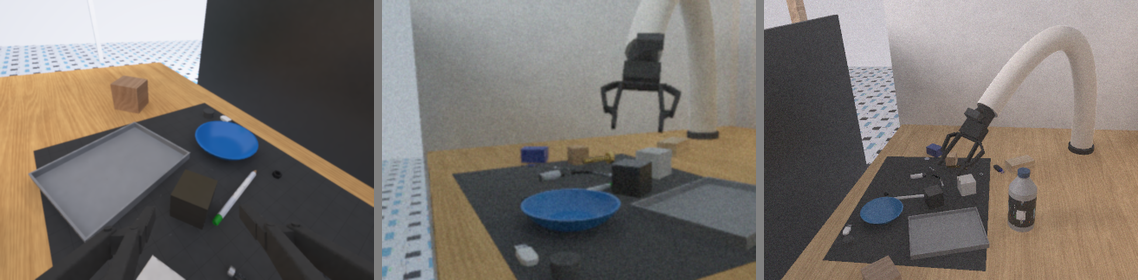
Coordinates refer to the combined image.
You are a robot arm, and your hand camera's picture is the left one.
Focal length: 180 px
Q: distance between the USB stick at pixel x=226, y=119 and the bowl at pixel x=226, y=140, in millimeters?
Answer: Going straight from the USB stick at pixel x=226, y=119 to the bowl at pixel x=226, y=140 covers 80 millimeters.
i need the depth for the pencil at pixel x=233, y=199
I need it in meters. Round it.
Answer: The range from the camera to the pencil at pixel x=233, y=199 is 0.26 meters.
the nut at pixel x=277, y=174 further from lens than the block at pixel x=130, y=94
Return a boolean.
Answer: False
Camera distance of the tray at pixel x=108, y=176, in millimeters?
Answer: The camera sees the tray at pixel x=108, y=176 at a depth of 280 millimeters.
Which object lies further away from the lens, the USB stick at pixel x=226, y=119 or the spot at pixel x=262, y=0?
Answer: Between the spot at pixel x=262, y=0 and the USB stick at pixel x=226, y=119, the one that lies farther from the camera is the spot at pixel x=262, y=0.
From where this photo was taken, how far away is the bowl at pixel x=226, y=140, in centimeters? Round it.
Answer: The distance between the lens and the bowl at pixel x=226, y=140 is 38 centimeters.
